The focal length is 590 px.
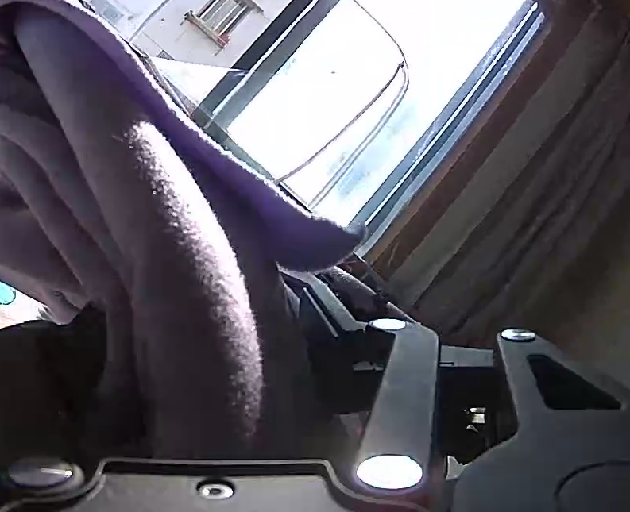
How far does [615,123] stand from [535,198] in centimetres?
48.1

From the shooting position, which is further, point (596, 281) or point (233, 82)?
point (596, 281)

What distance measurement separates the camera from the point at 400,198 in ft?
6.572

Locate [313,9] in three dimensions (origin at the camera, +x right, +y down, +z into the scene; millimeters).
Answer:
(10, -808, 1838)

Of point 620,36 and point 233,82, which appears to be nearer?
point 233,82

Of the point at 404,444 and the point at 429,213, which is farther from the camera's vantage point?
the point at 429,213

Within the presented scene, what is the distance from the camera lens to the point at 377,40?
1890 millimetres

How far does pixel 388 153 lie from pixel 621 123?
0.981 meters

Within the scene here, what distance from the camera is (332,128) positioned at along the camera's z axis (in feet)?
5.986

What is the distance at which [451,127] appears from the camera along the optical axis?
206.6 centimetres

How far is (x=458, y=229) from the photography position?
2.042 m

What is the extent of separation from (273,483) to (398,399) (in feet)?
0.083

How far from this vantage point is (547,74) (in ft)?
6.716

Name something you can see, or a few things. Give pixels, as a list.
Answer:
- bright window (317, 0)
- purple garment (126, 167)

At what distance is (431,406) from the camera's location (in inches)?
3.19

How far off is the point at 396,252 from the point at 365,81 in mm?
588

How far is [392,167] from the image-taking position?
2051 millimetres

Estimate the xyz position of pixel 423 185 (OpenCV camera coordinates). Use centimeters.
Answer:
(37.9, -23.5, 202.1)
